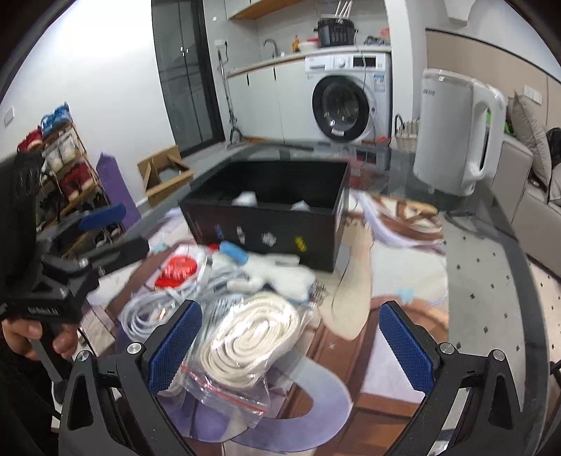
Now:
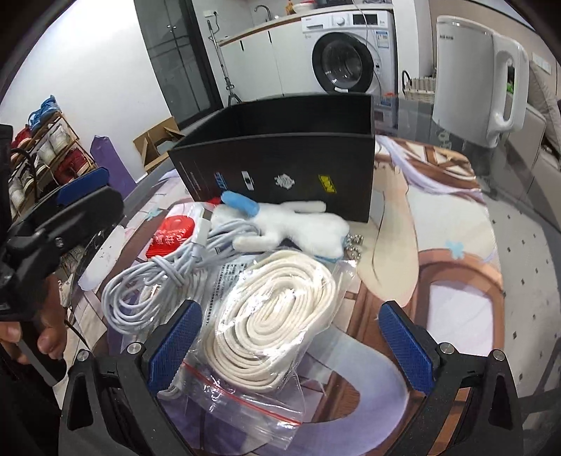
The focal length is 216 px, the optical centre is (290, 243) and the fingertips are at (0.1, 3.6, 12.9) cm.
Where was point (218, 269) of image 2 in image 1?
[214, 302]
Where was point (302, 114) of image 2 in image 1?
[291, 176]
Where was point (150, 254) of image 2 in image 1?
[159, 284]
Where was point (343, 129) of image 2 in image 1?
[319, 199]
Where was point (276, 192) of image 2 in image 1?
[262, 244]
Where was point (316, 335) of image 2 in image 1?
[282, 354]
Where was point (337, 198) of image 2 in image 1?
[309, 253]
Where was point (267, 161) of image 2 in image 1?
[256, 223]
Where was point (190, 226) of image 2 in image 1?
[194, 266]
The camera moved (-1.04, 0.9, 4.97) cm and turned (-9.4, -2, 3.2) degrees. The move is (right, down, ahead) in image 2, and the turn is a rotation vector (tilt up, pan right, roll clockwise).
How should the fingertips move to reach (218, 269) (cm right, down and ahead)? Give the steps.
Same point in image 1: (214, 302)
Lens distortion: small
Corrected for the turn = (214, 302) rotated by (9.4, 2, -3.2) degrees = (227, 269)
Disparity in x = 227 - 218 = 9 px, too small to triangulate
Depth by eye ≈ 15.1 cm
Right of the camera ≈ -5.3 cm
Down from the camera ≈ 1.9 cm
Offset = (right, down, depth) - fingertips = (-5.3, 1.9, 15.1) - (0.1, 3.6, 12.9) = (-5.4, -1.7, 2.2) cm
Would closing now pinch that exact spot? no
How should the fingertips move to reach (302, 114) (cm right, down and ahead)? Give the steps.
Same point in image 1: (291, 176)
Lens distortion: too large to triangulate
Depth by eye ≈ 21.1 cm
Right of the camera ≈ 1.3 cm
Down from the camera ≈ -14.4 cm
Offset = (right, down, depth) - fingertips = (1.3, -14.4, 21.1) - (0.1, 3.6, 12.9) = (1.2, -18.0, 8.2) cm
Would closing now pinch that exact spot? no
